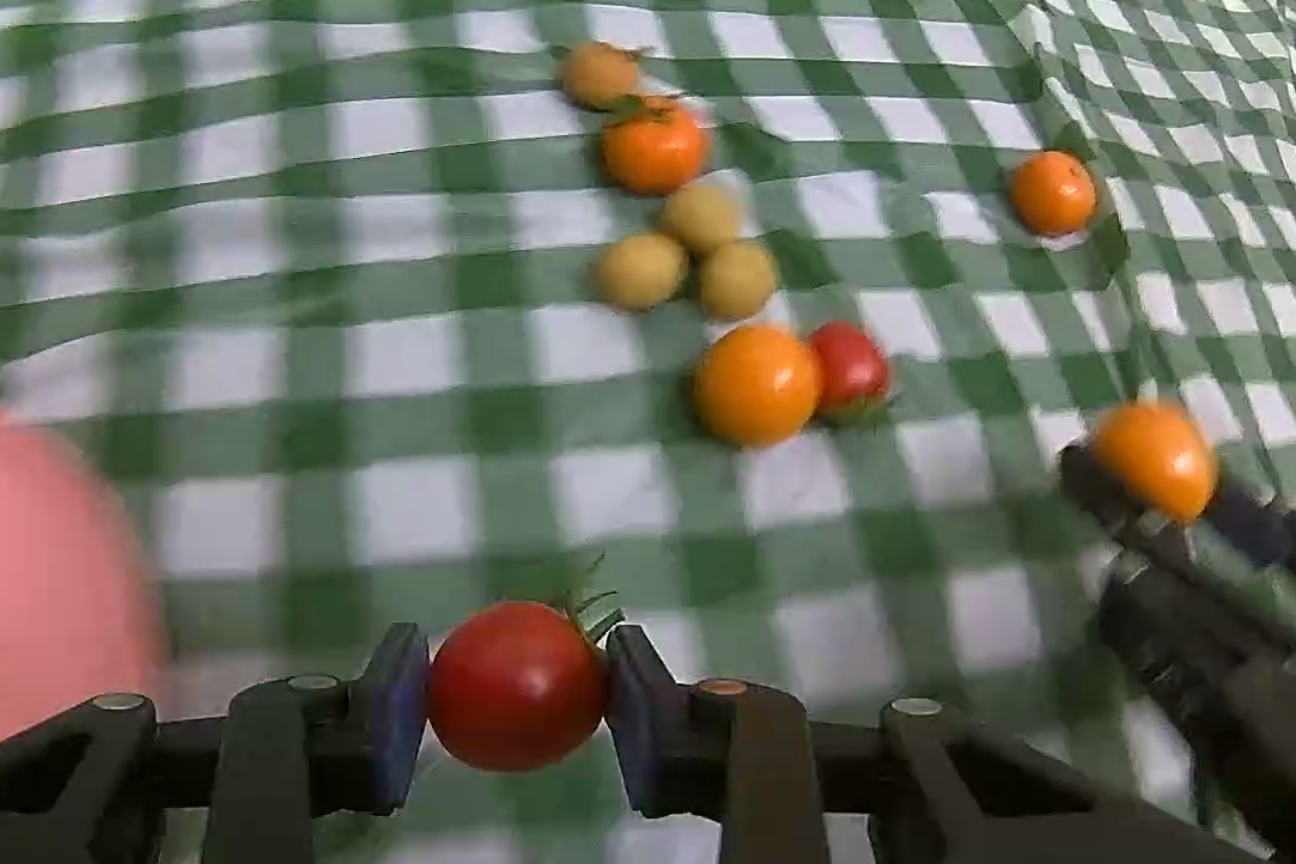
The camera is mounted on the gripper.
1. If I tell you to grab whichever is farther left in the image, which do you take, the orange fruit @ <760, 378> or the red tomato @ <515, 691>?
the red tomato
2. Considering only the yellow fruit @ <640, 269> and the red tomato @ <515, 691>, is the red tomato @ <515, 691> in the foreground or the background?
the foreground
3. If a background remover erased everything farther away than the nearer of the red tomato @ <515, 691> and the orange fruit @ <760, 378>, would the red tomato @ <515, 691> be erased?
no
